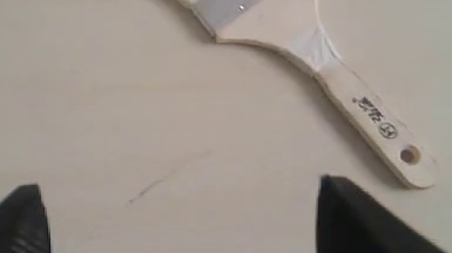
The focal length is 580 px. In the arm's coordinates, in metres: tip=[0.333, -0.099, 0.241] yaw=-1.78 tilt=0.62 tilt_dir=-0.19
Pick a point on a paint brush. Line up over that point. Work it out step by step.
Paint brush: pixel (284, 25)
Spot straight below the gripper: (183, 223)
Offset right in the picture ≈ 0.072 m
Offset up in the picture ≈ 0.138 m
Picture right, in the arm's axes = (cos(yaw), sin(yaw)) = (cos(-1.78), sin(-1.78)) = (-0.208, -0.978)
Picture up, in the arm's axes = (-sin(yaw), cos(yaw)) = (0.978, -0.208)
Move = offset right * picture right + offset up * picture up = 0.072 * (-0.208, -0.978) + 0.138 * (0.978, -0.208) = (0.120, -0.099) m
Target = tip + move = (0.333, -0.099) + (0.120, -0.099) = (0.453, -0.198) m
Length of the move = sqrt(0.120^2 + (-0.099)^2) = 0.156 m
Already lined up (within 0.02 m)? 0.156 >= 0.02, so no
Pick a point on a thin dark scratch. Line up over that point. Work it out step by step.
Thin dark scratch: pixel (161, 180)
Spot straight below the gripper: (183, 223)
Offset right in the picture ≈ -0.015 m
Offset up in the picture ≈ 0.027 m
Picture right, in the arm's axes = (cos(yaw), sin(yaw)) = (cos(-1.78), sin(-1.78)) = (-0.208, -0.978)
Picture up, in the arm's axes = (-sin(yaw), cos(yaw)) = (0.978, -0.208)
Move = offset right * picture right + offset up * picture up = -0.015 * (-0.208, -0.978) + 0.027 * (0.978, -0.208) = (0.030, 0.009) m
Target = tip + move = (0.333, -0.099) + (0.030, 0.009) = (0.363, -0.090) m
Length of the move = sqrt(0.030^2 + 0.009^2) = 0.031 m
Already lined up (within 0.02 m)? 0.031 >= 0.02, so no
